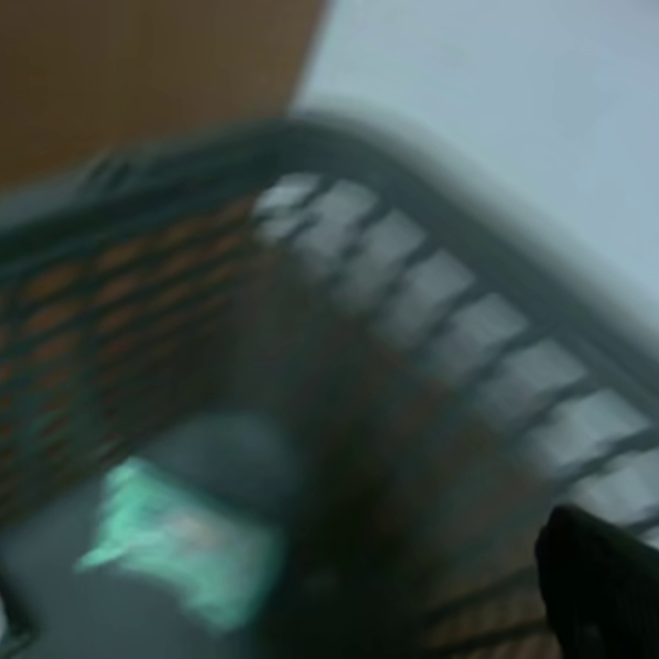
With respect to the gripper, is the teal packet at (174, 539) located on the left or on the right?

My answer: left.

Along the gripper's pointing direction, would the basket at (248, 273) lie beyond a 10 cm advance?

yes

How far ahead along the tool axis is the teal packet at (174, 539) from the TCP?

Something like 22 cm.

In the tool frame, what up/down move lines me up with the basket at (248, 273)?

For the arm to point straight at the basket at (248, 273), its up/down shift in the gripper's own frame is 5 cm down.

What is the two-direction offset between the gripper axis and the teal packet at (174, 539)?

Move the gripper 5 cm to the left and 22 cm down.

